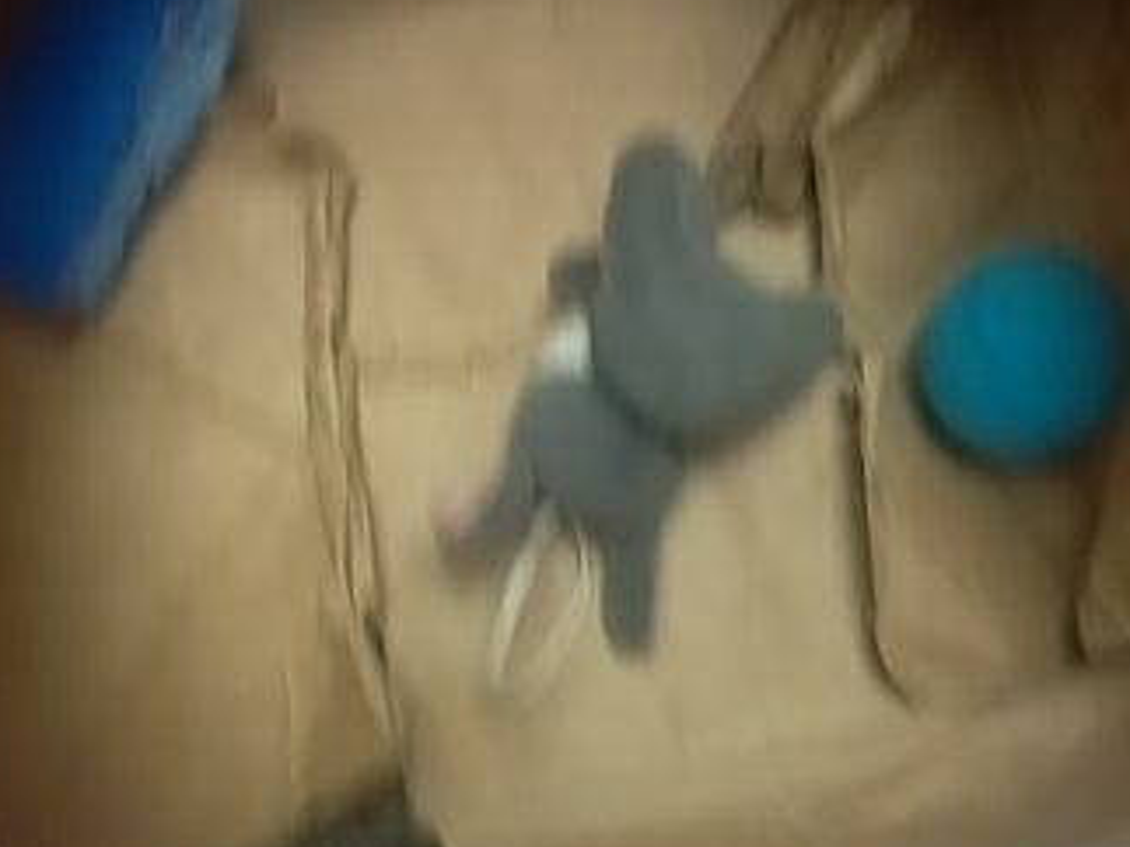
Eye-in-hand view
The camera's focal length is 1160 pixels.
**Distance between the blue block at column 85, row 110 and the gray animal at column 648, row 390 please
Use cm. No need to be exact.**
11

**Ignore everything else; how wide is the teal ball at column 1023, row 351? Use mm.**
39

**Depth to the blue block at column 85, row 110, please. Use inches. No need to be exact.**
8

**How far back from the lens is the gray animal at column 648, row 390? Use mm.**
204

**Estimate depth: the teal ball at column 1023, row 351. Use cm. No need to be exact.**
22

